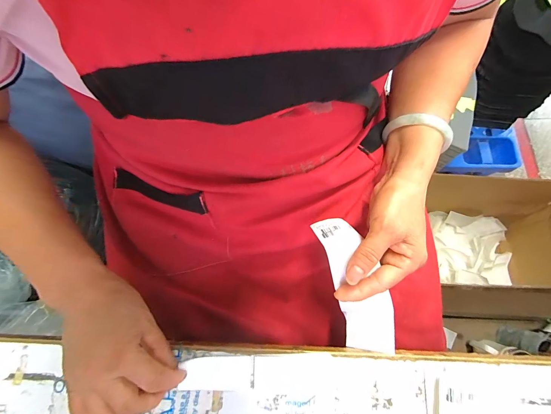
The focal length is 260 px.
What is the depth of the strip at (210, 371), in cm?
27.2
